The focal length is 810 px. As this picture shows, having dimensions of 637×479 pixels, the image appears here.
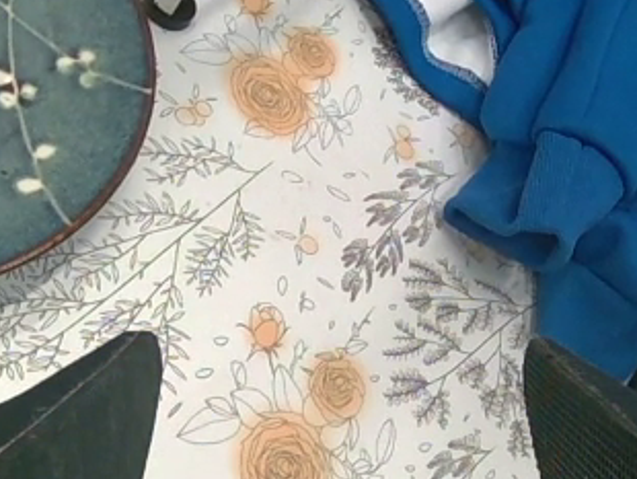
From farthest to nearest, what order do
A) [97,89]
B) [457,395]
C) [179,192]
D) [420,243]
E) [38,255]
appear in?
[420,243]
[457,395]
[179,192]
[97,89]
[38,255]

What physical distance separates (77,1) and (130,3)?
0.068ft

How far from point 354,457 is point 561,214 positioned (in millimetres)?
146

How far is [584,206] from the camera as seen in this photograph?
377 mm

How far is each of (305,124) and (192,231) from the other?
0.089 metres

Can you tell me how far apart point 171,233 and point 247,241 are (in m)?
0.034

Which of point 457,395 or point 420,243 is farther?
point 420,243

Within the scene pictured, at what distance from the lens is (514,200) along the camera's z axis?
0.386 meters

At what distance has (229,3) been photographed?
1.290 feet

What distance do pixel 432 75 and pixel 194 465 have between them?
25.4cm

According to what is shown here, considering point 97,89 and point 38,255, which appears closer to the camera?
point 38,255

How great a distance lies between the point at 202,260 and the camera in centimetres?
32.7

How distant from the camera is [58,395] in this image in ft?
0.360

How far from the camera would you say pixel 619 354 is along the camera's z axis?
1.284ft

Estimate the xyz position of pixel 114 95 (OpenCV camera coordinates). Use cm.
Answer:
(-7.8, -5.5, 31.0)

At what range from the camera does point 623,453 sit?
0.094m

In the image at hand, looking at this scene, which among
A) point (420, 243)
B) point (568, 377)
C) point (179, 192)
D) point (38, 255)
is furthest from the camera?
point (420, 243)

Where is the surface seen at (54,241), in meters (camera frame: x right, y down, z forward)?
(-0.087, 0.001, 0.268)

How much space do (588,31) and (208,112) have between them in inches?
8.18

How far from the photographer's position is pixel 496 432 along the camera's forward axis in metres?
0.368

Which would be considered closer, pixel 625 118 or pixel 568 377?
pixel 568 377

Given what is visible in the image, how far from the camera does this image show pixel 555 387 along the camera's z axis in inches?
4.89

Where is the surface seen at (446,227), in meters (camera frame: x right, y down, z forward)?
(0.065, -0.006, 0.407)
